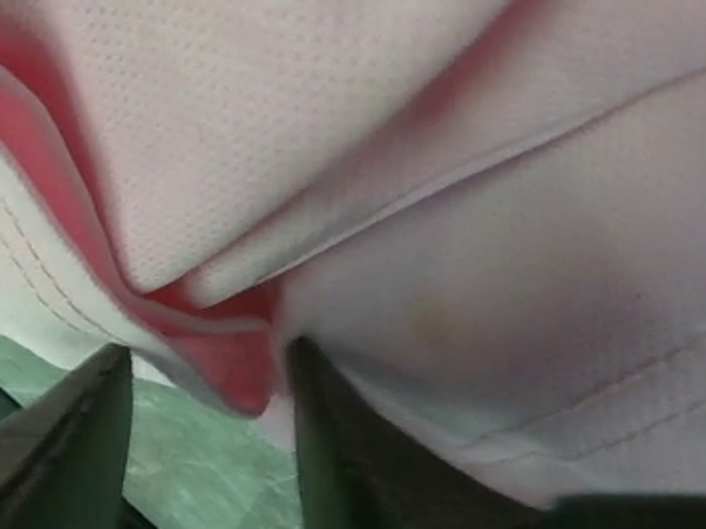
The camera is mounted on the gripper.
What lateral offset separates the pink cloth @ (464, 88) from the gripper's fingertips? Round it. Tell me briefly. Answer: Roughly 0.03 m to the right for the pink cloth.
